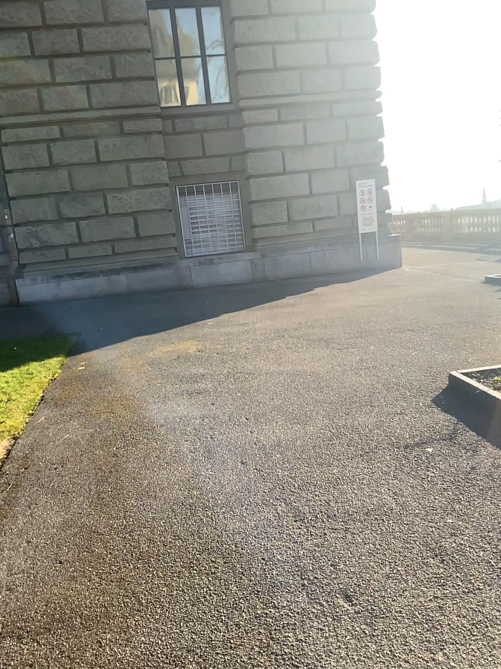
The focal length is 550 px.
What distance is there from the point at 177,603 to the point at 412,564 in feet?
3.09

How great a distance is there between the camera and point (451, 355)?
15.8 ft

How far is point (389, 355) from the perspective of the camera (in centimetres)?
495

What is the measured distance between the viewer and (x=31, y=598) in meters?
2.23

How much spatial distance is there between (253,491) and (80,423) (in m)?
1.71

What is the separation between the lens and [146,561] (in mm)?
2391

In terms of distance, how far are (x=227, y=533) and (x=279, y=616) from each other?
0.58 metres

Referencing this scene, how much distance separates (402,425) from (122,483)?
1.74 metres

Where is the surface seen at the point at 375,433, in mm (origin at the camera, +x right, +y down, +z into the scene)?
(781, 658, 3420)

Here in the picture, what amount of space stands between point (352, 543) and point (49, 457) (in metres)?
2.05

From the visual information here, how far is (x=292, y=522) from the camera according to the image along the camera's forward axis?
8.44ft

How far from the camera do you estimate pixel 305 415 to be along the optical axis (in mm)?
3801

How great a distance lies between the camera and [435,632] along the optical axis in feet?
6.15

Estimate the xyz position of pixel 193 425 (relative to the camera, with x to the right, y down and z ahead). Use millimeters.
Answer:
(-385, 675, 3785)

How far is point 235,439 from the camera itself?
353 cm

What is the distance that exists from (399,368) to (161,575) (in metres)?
2.88

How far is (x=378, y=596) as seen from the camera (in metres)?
2.07

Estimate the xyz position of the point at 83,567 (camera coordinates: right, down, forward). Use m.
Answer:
(-0.72, 1.04, 2.39)
